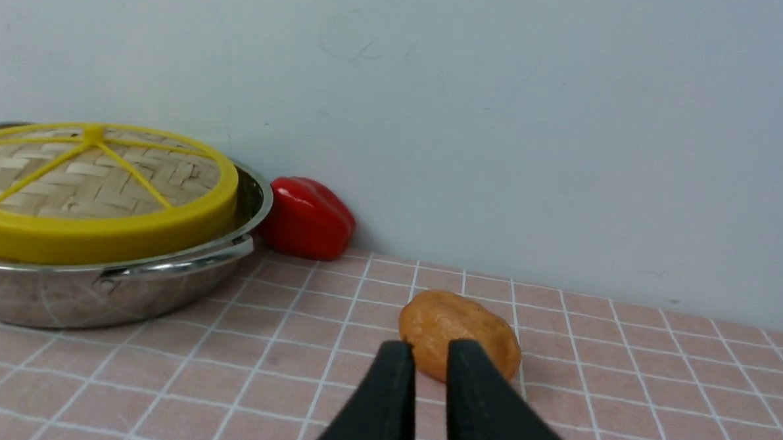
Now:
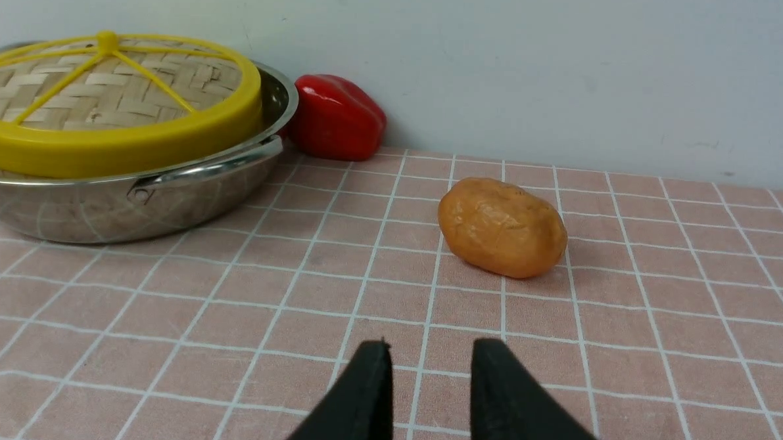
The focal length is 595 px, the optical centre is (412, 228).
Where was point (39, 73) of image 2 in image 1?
[21, 157]
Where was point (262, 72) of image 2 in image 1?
[239, 171]
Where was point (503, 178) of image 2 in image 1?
[463, 290]
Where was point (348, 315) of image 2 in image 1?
[301, 419]
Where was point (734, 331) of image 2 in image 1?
out of view
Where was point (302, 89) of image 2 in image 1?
[276, 190]
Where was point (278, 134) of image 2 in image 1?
[250, 233]
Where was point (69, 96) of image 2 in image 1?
[47, 183]
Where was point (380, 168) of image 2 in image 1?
[345, 269]
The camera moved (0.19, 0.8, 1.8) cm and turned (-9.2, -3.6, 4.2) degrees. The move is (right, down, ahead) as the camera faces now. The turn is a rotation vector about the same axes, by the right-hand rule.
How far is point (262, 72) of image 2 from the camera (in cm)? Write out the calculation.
Match in image 1: (239, 171)
Lens distortion: small
With the camera's turn undone = (239, 171) rotated by (9.2, 3.6, -4.2) degrees = (268, 86)
Disparity in y = 86 - 72 = 14 px
Pixels from centre = 86 - 228 = -142 px
Depth = (focal length · move down - pixels from centre · move ahead) / disparity = (595 · 0.8 - (-142) · 1.8) / 14 = (476 - (-255.6)) / 14 = 731.6 / 14 = 52.3 cm
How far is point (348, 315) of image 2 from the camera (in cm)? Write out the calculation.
Match in image 1: (301, 419)
Lens distortion: small
With the camera's turn undone = (301, 419) rotated by (9.2, 3.6, -4.2) degrees = (353, 323)
Disparity in y = 323 - 315 = 8 px, too small to triangulate
Depth ≈ 38.1 cm
